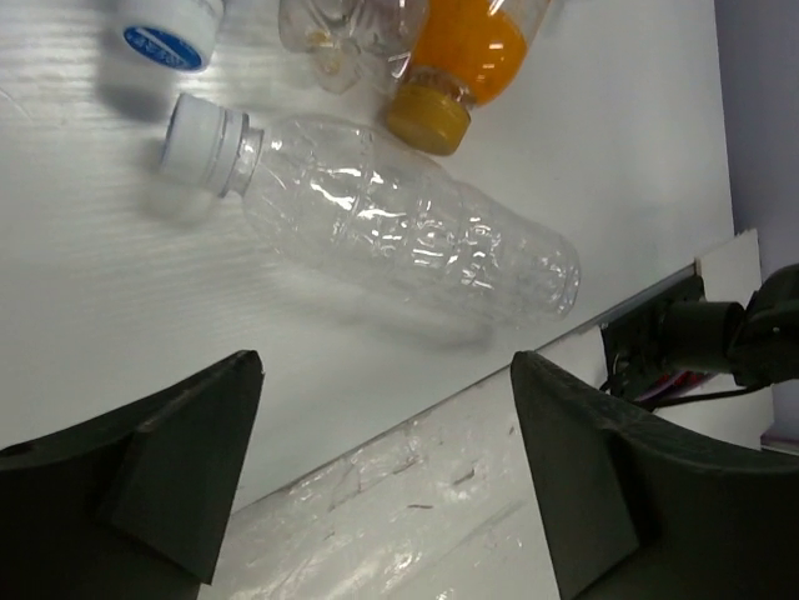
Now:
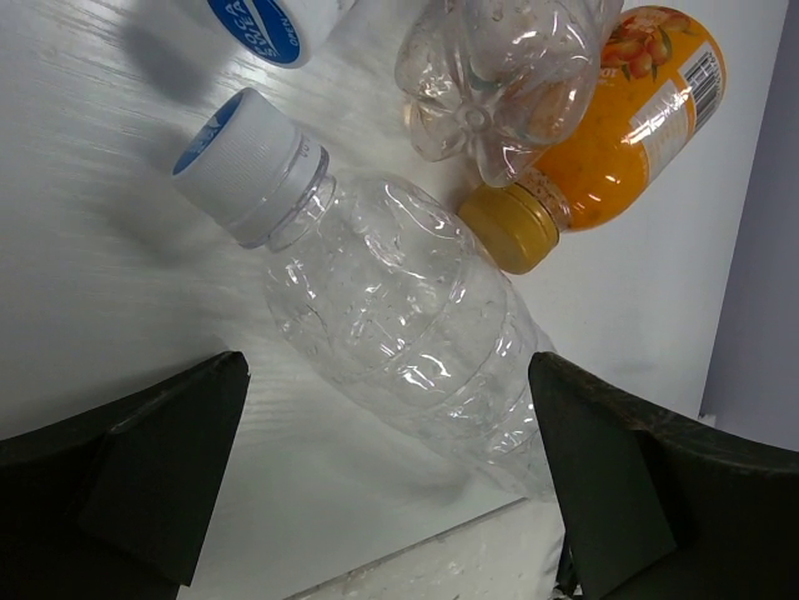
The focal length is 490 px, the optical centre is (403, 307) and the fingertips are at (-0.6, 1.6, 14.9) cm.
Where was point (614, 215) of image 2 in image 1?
[511, 79]
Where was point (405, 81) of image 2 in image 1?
[292, 43]
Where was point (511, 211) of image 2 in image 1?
[420, 108]
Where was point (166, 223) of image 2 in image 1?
[175, 202]
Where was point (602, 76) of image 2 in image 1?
out of view
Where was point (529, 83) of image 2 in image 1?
[367, 8]
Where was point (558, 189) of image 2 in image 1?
[452, 74]
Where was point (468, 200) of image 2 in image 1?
[388, 112]
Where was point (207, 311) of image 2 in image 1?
[227, 254]
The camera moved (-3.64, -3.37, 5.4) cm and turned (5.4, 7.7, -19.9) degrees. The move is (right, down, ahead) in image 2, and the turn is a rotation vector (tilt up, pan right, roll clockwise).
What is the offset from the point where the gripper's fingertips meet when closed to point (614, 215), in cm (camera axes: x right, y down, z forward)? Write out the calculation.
Match in image 1: (511, 79)
Lens distortion: small
Without the rotation = (511, 79) rotated by (-5.4, -7.7, 19.9) degrees = (501, 173)
Parallax in x = 501 - 614 = -113 px
Pixels from centre = 501 - 403 = 98 px
Depth = (focal length * move right - pixels from centre * move ahead) / parallax = (490 * (-3.64) - 98 * 5.4) / (-113) = (-1783.6 - 529.2) / (-113) = -2312.8 / (-113) = 20.5 cm
Right of the camera = (x - centre x) * depth / focal length = (614 - 403) * 20.5 / 490 = 8.8 cm
Down from the camera = (y - centre y) * depth / focal length = (215 - 307) * 20.5 / 490 = -3.8 cm
From the fingertips = (right, down, depth) - fingertips = (8.8, -3.8, 20.5) - (-0.6, 1.6, 14.9) = (9.4, -5.4, 5.6) cm
Would the fingertips close on that exact spot? no
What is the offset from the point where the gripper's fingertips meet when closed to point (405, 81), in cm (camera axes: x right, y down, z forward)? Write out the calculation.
Match in image 1: (292, 43)
Lens distortion: small
Without the rotation = (292, 43) rotated by (-5.4, -7.7, 19.9) degrees = (317, 61)
Parallax in x = 317 - 405 = -88 px
Pixels from centre = 317 - 403 = -86 px
Depth = (focal length * move right - pixels from centre * move ahead) / parallax = (490 * (-3.64) - (-86) * 5.4) / (-88) = (-1783.6 - (-464.4)) / (-88) = -1319.2 / (-88) = 15.0 cm
Right of the camera = (x - centre x) * depth / focal length = (405 - 403) * 15.0 / 490 = 0.1 cm
Down from the camera = (y - centre y) * depth / focal length = (81 - 307) * 15.0 / 490 = -6.9 cm
From the fingertips = (right, down, depth) - fingertips = (0.1, -6.9, 15.0) - (-0.6, 1.6, 14.9) = (0.7, -8.5, 0.1) cm
Would the fingertips close on that exact spot? no
